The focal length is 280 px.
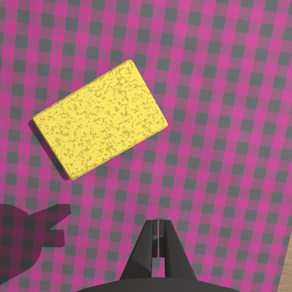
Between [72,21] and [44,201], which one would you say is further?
[44,201]

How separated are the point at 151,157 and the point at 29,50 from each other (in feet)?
0.52

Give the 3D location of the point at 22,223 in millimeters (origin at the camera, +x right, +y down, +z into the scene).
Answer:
(-130, 82, 300)

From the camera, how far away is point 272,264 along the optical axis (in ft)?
0.96

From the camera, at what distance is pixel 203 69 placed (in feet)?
0.87

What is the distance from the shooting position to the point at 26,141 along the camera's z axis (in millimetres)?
286

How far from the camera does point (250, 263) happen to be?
0.29m

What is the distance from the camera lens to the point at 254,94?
0.27 meters

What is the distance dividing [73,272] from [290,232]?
239 millimetres

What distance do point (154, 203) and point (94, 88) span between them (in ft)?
0.43

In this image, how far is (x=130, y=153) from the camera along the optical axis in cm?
28.2

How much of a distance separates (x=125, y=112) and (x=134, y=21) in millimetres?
89

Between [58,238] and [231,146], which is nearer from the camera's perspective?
[231,146]

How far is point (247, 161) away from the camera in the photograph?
0.28m

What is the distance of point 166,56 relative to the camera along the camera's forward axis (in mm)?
266

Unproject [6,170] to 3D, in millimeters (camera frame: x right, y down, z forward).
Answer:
(-143, 25, 292)
